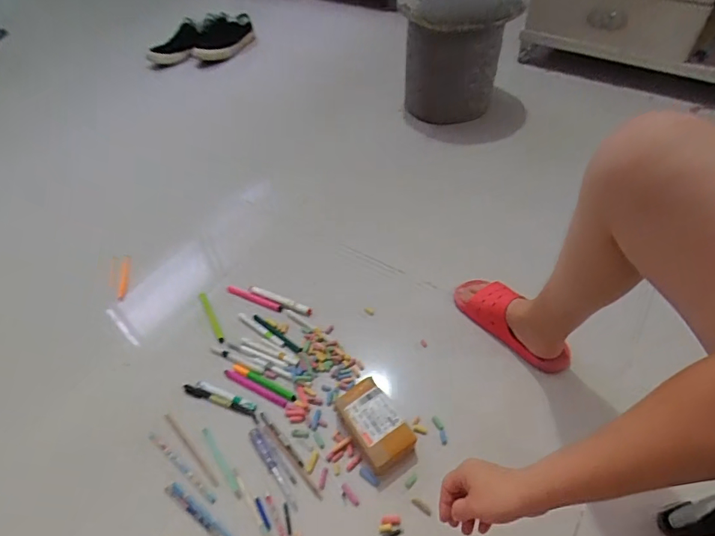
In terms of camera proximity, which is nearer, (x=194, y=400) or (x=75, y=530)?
(x=75, y=530)

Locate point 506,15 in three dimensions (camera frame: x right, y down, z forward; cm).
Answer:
(41.6, -70.3, 125.4)

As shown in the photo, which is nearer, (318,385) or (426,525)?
(426,525)

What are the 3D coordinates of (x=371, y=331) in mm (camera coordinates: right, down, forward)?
(29, 135, 957)

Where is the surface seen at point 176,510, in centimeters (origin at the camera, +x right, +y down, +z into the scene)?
(-29.1, 39.0, 72.3)

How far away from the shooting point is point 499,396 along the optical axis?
81.4 centimetres

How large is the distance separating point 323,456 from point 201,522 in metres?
0.21

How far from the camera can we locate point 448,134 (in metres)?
1.45

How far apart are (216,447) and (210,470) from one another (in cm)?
3.6

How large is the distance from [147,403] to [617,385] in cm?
85.3

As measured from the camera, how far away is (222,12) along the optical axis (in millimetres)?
1761

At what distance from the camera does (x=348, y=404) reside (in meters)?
0.77

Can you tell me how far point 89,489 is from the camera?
74.0 cm

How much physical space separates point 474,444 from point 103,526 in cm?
61.8

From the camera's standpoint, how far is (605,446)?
426 mm

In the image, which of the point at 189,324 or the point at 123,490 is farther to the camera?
the point at 189,324

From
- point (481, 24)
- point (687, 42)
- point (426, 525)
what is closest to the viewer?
point (426, 525)

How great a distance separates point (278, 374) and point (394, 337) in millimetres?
250

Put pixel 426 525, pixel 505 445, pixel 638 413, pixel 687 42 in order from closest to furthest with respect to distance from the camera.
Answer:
pixel 638 413 → pixel 426 525 → pixel 505 445 → pixel 687 42

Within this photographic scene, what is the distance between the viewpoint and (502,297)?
2.910ft

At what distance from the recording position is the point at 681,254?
0.46 meters

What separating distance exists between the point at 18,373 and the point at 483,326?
88.3 centimetres

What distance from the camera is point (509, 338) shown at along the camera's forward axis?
0.87 m
